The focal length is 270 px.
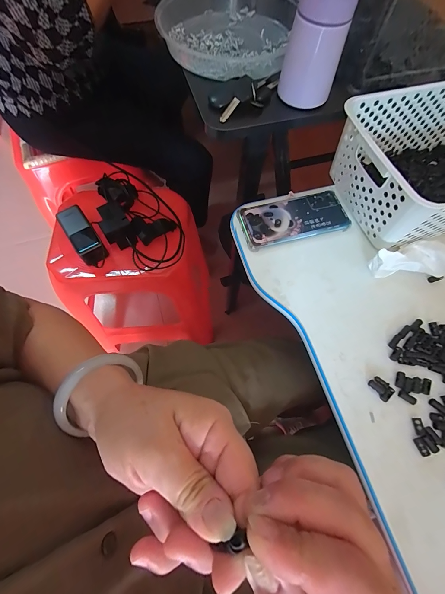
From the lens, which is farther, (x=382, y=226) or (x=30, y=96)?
(x=30, y=96)

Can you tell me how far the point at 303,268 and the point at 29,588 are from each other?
392 mm

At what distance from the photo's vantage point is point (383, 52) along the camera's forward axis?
0.540 metres

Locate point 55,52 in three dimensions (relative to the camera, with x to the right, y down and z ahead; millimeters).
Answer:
(-283, -414, 464)

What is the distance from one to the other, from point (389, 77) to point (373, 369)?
442 mm

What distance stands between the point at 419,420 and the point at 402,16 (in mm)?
690

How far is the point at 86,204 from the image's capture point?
71.8 centimetres

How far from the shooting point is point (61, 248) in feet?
2.112

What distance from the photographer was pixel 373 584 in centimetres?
10.3

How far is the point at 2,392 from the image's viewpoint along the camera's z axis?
0.201m

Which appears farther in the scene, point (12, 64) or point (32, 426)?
point (12, 64)

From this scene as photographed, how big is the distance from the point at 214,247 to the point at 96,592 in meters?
1.082

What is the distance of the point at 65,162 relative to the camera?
0.735 meters

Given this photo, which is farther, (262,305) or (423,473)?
(262,305)

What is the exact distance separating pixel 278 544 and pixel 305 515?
0.018m

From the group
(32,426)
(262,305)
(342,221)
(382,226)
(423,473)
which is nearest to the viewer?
(32,426)

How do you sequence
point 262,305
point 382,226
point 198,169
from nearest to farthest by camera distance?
point 382,226
point 198,169
point 262,305

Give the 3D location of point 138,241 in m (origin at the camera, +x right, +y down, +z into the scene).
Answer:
(-0.191, -0.127, 0.625)

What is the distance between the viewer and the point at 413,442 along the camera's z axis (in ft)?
1.032

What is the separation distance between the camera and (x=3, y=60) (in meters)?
0.530

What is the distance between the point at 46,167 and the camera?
73.3 centimetres

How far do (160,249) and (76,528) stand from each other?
0.531 meters

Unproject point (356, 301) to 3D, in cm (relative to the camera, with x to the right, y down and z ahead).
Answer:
(19.0, 0.6, 38.9)
